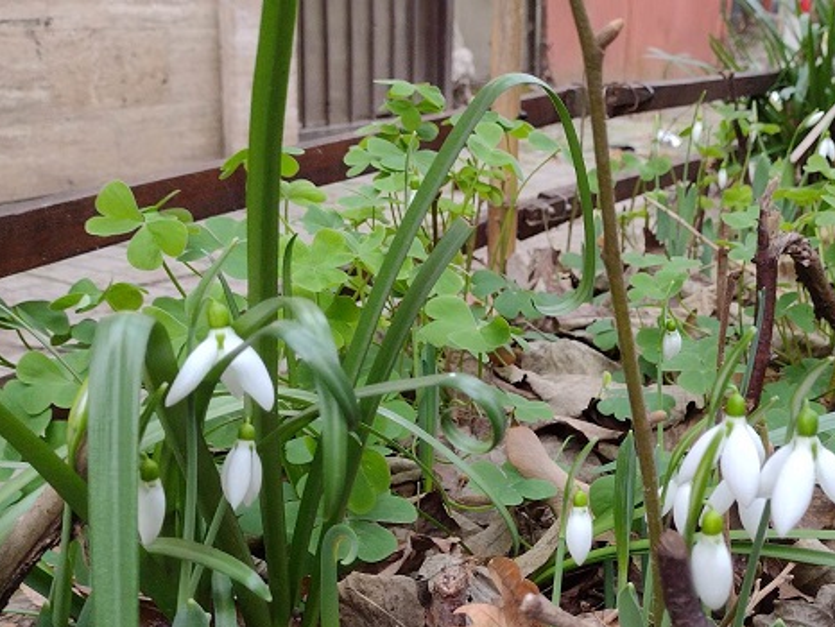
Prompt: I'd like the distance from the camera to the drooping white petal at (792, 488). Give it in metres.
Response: 0.364

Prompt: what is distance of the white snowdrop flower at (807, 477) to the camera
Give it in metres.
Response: 0.364

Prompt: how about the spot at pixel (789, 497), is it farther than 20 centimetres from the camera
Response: Yes

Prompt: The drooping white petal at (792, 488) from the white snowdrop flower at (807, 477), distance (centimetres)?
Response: 0.4

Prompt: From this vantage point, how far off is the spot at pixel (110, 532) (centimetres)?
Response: 36.1

